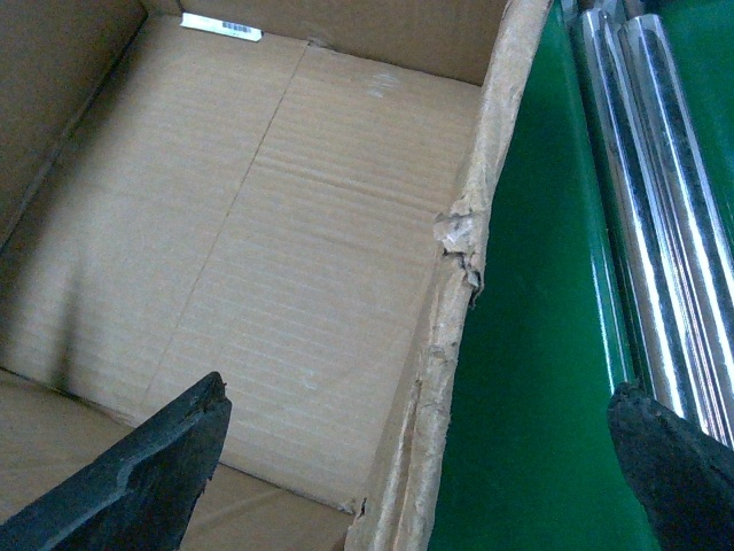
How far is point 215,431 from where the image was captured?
0.305 ft

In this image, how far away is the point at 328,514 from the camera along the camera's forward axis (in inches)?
9.69

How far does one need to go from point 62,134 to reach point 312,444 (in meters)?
0.29

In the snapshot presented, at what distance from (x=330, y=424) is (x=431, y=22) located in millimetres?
263

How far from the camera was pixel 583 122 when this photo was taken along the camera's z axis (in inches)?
13.73

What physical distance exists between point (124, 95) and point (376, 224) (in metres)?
0.22

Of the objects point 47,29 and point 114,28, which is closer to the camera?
point 47,29

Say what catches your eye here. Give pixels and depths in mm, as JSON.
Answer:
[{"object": "small white label", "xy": [220, 29], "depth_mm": 360}]

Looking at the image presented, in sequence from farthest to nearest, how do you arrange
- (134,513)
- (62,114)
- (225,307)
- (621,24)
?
1. (621,24)
2. (62,114)
3. (225,307)
4. (134,513)

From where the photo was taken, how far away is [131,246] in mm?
307

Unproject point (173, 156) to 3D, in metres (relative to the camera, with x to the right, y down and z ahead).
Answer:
(-0.145, -0.093, 0.329)

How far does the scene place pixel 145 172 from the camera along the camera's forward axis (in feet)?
1.07

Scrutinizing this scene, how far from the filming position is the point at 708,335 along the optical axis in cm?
28.6

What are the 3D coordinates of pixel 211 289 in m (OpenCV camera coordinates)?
(-0.104, 0.003, 0.294)

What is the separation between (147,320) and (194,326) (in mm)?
31

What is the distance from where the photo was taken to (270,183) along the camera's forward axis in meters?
0.32

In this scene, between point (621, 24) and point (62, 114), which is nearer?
point (62, 114)

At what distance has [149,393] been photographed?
27.4cm
